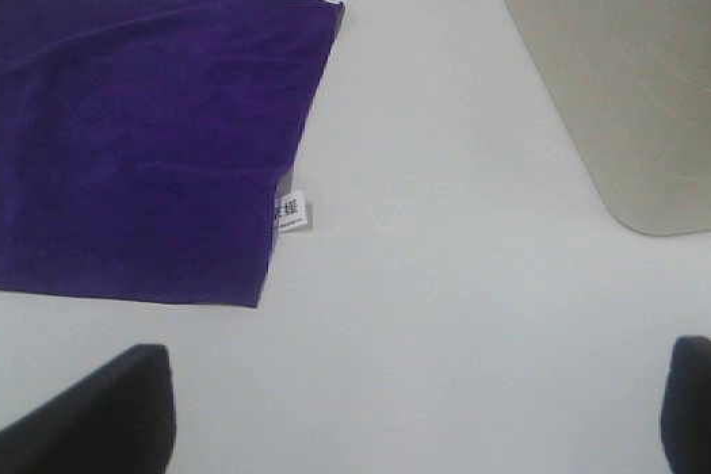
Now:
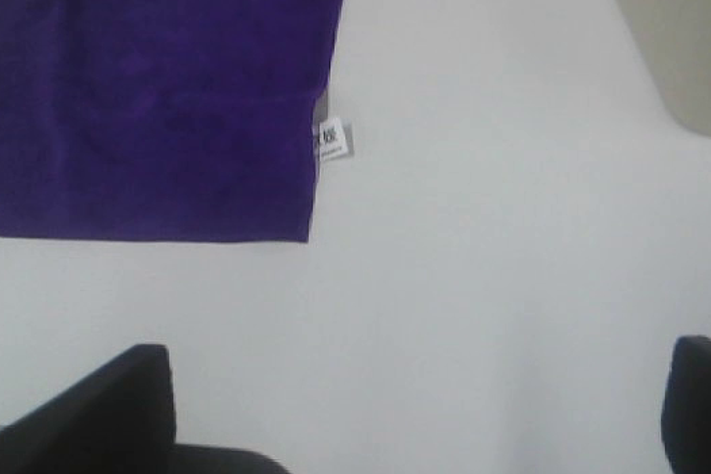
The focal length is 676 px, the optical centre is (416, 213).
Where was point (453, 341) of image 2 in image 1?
[398, 411]
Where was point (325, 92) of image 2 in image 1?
[290, 171]
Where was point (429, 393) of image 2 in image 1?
[371, 463]
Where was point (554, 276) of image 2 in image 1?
[503, 351]
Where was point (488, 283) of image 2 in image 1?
[437, 355]
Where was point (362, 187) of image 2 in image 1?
[317, 258]
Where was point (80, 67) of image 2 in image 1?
[48, 133]
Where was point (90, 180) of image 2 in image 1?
[39, 236]
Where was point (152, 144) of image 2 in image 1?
[109, 206]
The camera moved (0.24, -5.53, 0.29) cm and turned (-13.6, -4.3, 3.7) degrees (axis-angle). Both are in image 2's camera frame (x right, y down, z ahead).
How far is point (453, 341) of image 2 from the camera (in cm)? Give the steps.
In image 1: (398, 411)
Lens distortion: small
Corrected for the turn = (398, 411) rotated by (13.6, 4.3, -3.7) degrees = (456, 244)
Shift in y = 244 − 341 = -97 px
Pixels from centre = 244 − 213 = 31 px
Depth = (focal length × move down − pixels from centre × move ahead) / shift = (676 × (-5.53) − 31 × 0.29) / (-97) = (-3738.28 − 8.99) / (-97) = -3747.27 / (-97) = 38.6 cm
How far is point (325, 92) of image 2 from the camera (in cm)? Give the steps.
In image 1: (290, 171)
Lens distortion: small
Corrected for the turn = (290, 171) rotated by (13.6, 4.3, -3.7) degrees = (330, 13)
Shift in y = 13 − 92 = -79 px
Pixels from centre = 13 − 213 = -200 px
Depth = (focal length × move down − pixels from centre × move ahead) / shift = (676 × (-5.53) − (-200) × 0.29) / (-79) = (-3738.28 − (-58)) / (-79) = -3680.28 / (-79) = 46.6 cm
